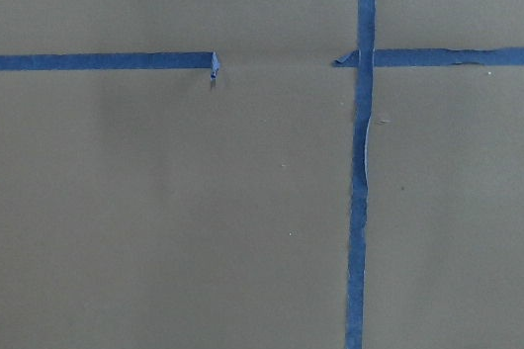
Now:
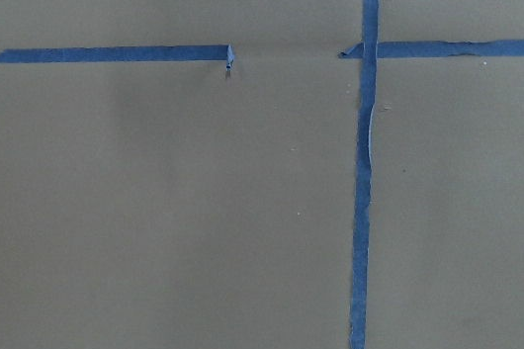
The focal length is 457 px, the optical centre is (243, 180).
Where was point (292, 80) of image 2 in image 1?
[282, 90]
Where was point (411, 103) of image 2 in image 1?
[411, 115]
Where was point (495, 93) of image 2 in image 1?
[501, 105]
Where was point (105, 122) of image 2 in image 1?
[80, 135]
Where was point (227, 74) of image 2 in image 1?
[212, 84]
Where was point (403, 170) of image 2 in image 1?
[402, 188]
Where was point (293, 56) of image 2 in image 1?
[283, 65]
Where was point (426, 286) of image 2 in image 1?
[426, 310]
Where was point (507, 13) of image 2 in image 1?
[514, 18]
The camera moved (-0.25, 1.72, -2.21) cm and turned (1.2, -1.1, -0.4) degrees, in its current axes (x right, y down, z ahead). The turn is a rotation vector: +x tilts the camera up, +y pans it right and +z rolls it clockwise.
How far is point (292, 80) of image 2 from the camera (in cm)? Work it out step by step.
In image 1: (282, 90)
Lens distortion: small
With the camera's turn undone = (282, 90) rotated by (-1.2, 1.1, 0.4) degrees = (291, 100)
Shift in y = 100 - 80 = 20 px
Pixels from centre = 100 - 180 = -80 px
Depth = (focal length * move down - pixels from centre * move ahead) / shift = (457 * 1.72 - (-80) * (-2.21)) / 20 = (786.04 - 176.8) / 20 = 609.24 / 20 = 30.5 cm
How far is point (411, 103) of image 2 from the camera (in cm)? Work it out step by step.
In image 1: (411, 115)
Lens distortion: small
With the camera's turn undone = (411, 115) rotated by (-1.2, 1.1, 0.4) degrees = (421, 126)
Shift in y = 126 - 103 = 23 px
Pixels from centre = 126 - 180 = -54 px
Depth = (focal length * move down - pixels from centre * move ahead) / shift = (457 * 1.72 - (-54) * (-2.21)) / 23 = (786.04 - 119.34) / 23 = 666.7 / 23 = 29.0 cm
